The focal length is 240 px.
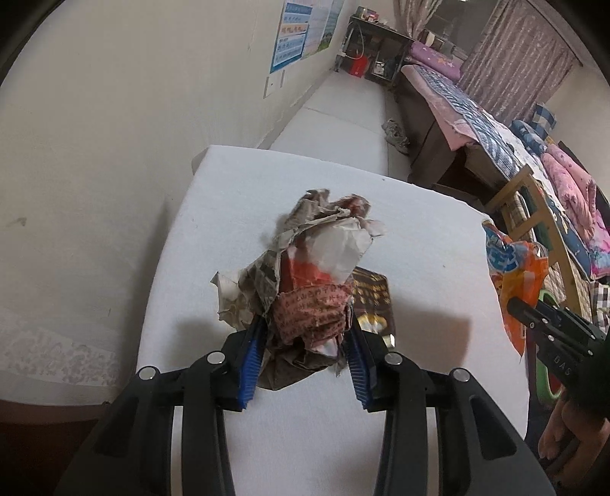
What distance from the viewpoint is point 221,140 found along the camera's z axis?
54.6cm

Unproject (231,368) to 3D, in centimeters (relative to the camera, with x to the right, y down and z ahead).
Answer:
(-2.6, 3.9, 7.3)

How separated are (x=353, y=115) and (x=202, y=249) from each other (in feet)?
5.09

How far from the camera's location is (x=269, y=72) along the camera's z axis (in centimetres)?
60.3

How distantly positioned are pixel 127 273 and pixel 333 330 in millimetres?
436

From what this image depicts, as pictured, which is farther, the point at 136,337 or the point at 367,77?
the point at 367,77

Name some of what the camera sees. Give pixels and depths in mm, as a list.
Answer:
- crumpled newspaper wad [305,267]: 95 mm
- white table [419,267]: 264 mm

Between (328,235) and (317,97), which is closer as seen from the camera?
(328,235)

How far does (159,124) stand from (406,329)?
0.47m

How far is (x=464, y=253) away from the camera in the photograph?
0.30m

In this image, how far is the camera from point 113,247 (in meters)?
0.29

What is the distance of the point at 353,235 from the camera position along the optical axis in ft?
0.32

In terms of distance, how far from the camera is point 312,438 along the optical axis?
0.504 feet

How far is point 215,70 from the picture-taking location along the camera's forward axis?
1.151ft

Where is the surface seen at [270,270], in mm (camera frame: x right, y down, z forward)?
(-15, 5, 100)

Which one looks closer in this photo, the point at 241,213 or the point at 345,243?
the point at 345,243

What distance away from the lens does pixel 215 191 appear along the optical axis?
0.25m

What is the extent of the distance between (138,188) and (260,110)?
0.59m
